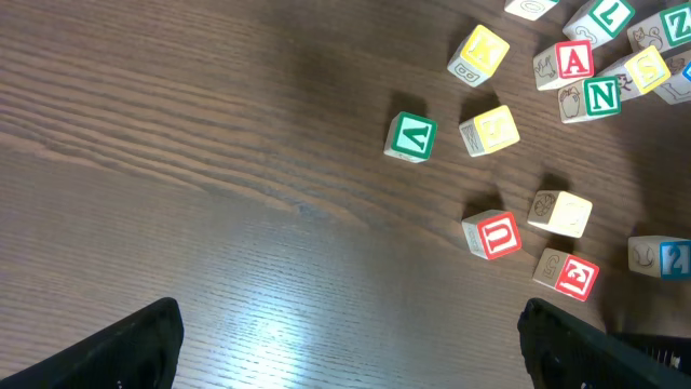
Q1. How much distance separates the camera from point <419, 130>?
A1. 26.3 centimetres

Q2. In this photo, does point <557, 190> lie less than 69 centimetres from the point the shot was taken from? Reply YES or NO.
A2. YES

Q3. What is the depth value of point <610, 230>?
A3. 30.9 centimetres

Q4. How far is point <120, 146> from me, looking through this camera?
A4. 27.7 centimetres

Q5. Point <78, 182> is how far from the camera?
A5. 27.5 centimetres

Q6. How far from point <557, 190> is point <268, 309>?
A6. 25.1 centimetres

